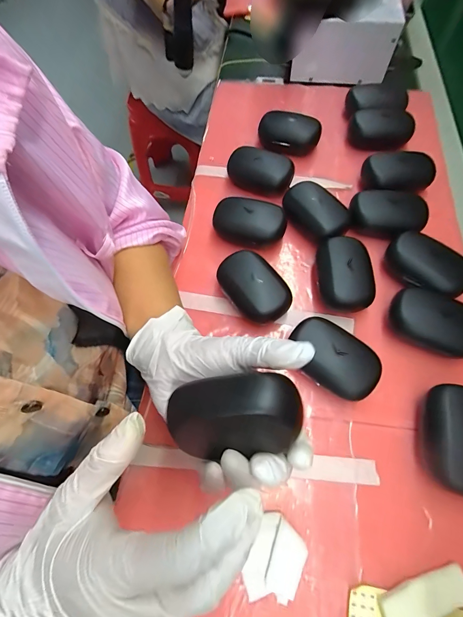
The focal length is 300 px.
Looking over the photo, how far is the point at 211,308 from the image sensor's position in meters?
0.337

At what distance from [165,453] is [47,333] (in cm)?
15.5

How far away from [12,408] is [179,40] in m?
0.641

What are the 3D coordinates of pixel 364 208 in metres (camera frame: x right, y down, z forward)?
(0.158, -0.119, 0.351)

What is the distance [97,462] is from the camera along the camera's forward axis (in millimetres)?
156

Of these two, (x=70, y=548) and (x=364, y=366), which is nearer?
(x=70, y=548)

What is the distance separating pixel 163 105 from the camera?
0.947 m

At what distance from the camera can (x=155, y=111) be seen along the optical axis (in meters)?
1.003

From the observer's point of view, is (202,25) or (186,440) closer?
(186,440)

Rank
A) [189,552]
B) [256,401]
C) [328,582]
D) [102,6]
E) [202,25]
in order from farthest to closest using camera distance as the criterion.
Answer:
[202,25]
[102,6]
[328,582]
[256,401]
[189,552]

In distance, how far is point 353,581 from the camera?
225 millimetres

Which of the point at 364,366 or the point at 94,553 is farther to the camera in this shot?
the point at 364,366

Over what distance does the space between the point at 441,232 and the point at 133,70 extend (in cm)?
99.2

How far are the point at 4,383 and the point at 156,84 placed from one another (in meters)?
1.032

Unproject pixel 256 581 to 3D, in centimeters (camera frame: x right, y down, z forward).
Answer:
(1.9, 21.0, 22.8)

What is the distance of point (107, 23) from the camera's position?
844 mm

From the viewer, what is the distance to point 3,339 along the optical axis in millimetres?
165

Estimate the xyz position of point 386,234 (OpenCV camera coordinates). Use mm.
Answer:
(188, -90, 358)

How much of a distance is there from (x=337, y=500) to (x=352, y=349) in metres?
0.128

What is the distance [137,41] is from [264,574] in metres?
1.157

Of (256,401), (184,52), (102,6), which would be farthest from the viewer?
(102,6)

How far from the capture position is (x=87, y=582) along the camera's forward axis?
13.4 centimetres

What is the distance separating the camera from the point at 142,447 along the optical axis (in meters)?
0.271
